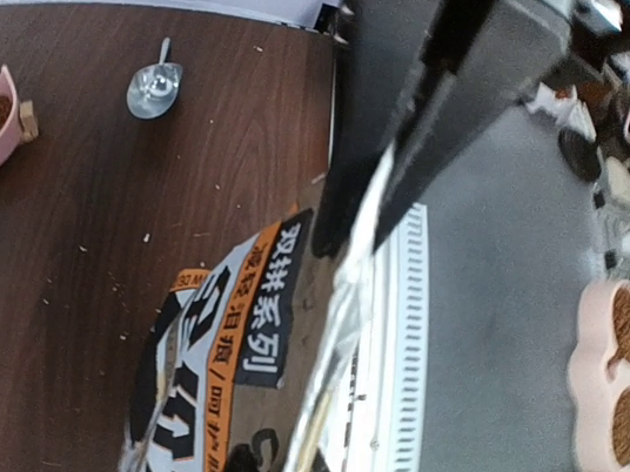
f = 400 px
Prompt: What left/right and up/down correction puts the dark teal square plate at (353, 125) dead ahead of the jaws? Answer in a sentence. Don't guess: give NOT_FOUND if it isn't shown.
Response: NOT_FOUND

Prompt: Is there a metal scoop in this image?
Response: yep

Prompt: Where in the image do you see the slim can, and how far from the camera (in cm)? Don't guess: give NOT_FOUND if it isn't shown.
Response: NOT_FOUND

